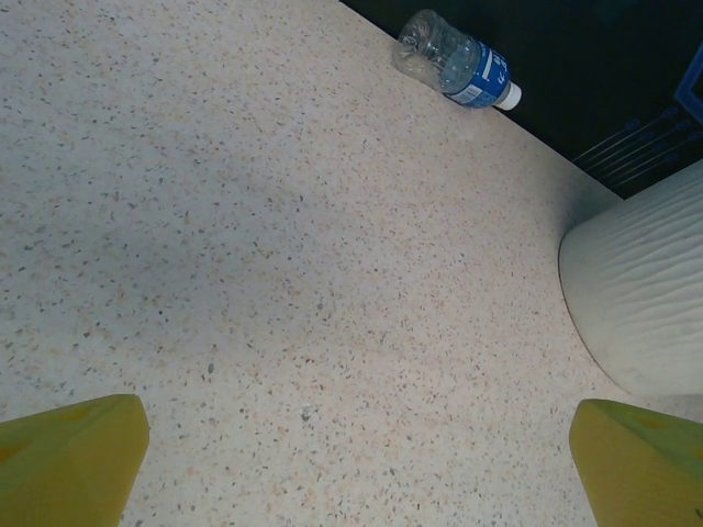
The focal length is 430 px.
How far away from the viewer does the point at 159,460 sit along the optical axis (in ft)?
0.686

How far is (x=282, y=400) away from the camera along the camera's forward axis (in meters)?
0.255

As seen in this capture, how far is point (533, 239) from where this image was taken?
0.489 metres

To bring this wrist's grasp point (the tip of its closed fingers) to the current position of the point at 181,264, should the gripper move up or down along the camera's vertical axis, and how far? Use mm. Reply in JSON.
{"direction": "up", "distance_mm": 34}

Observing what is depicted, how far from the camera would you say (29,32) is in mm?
253

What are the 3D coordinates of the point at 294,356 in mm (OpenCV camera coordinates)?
(-36, 59, 271)

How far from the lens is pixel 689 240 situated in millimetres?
380

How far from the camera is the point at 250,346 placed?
0.843 ft

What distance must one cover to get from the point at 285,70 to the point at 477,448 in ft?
1.132

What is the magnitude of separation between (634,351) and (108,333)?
0.465 meters

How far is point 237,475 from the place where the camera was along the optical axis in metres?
0.226

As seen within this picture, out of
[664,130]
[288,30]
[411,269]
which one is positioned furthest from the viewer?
[664,130]

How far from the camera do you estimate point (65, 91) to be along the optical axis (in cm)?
25.1

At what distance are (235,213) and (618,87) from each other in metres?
0.524

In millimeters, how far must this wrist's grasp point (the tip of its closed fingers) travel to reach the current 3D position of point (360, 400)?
200

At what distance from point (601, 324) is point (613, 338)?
0.058 feet

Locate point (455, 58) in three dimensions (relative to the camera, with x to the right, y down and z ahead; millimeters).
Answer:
(108, -212, 442)

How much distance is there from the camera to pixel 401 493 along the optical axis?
275 millimetres

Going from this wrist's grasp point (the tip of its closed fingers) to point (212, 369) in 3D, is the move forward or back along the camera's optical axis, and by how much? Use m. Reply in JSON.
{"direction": "forward", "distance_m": 0.147}

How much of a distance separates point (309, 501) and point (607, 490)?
0.200 metres

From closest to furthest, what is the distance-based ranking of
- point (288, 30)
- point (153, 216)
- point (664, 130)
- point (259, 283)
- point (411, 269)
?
point (153, 216) < point (259, 283) < point (411, 269) < point (288, 30) < point (664, 130)

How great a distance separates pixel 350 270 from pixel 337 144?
0.117 m

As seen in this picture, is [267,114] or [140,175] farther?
[267,114]

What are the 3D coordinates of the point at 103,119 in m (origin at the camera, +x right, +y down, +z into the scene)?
(-0.151, -0.088, 0.258)

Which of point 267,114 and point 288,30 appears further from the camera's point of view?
point 288,30

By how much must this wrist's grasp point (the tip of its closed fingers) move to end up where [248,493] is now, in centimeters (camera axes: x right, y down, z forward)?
(-5.6, 8.8, 13.3)

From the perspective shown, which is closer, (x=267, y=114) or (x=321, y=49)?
(x=267, y=114)
